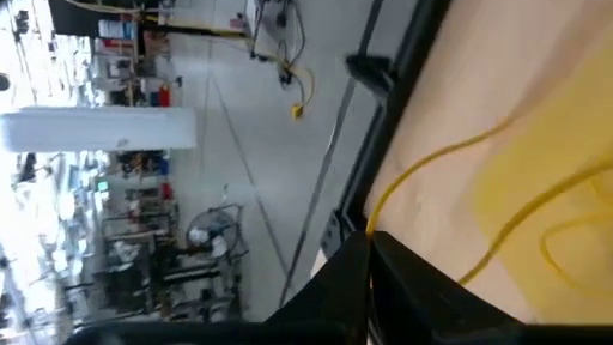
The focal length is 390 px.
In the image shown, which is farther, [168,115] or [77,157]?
[168,115]

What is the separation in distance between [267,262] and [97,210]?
87.17 inches

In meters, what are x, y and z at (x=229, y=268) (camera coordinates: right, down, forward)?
(-0.860, 1.088, 4.421)

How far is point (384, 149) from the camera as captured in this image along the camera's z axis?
14.49 inches

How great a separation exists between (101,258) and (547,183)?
490.6cm

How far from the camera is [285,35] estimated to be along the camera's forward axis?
285.4 centimetres

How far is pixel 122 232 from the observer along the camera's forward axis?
4590mm

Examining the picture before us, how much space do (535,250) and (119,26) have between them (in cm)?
330.4

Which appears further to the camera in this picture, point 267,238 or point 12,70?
point 12,70

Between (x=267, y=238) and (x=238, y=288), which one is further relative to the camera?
(x=238, y=288)

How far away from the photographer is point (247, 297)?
13.841 feet

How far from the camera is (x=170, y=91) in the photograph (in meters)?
5.44

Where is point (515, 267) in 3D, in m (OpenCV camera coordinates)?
(0.138, 0.063, 0.243)

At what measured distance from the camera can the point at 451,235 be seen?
0.968ft

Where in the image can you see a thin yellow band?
[527,210]

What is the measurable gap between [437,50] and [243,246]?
4034 mm

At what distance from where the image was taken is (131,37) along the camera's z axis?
3003 mm

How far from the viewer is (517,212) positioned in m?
0.24
